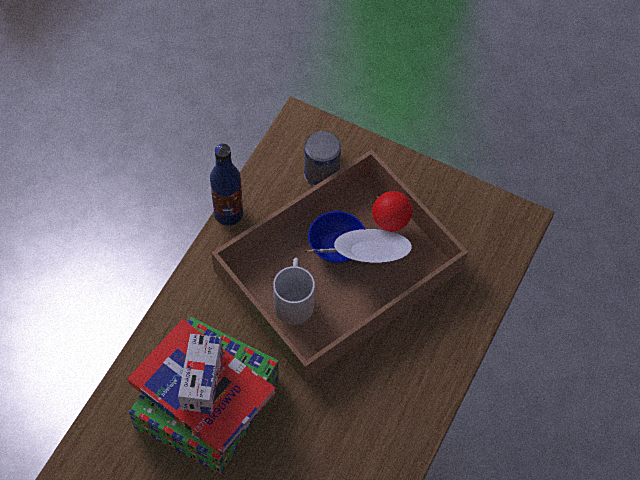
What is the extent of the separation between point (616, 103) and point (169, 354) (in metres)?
1.987

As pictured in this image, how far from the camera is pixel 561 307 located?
3201 millimetres

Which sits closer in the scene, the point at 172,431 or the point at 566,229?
the point at 172,431

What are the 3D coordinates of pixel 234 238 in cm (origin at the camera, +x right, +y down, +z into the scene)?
(-16.7, -0.3, 224.5)

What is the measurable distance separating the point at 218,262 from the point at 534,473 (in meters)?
1.192

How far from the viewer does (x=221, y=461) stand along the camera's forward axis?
80.41 inches

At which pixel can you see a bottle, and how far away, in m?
[226, 188], 2.223 m

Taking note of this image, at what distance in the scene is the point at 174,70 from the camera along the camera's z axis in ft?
11.738

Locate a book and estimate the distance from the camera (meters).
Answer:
[230,395], 2.050 meters

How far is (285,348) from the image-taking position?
85.11 inches

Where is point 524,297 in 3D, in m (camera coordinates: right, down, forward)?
(0.571, 0.161, 3.214)

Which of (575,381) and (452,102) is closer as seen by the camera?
(575,381)

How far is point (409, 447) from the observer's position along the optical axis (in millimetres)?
2122

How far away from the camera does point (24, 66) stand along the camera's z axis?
140.70 inches

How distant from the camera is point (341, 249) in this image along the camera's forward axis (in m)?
2.218

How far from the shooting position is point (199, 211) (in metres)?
3.330

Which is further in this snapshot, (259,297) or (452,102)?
(452,102)

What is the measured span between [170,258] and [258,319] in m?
1.090

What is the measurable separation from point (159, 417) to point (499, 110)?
183.9 centimetres
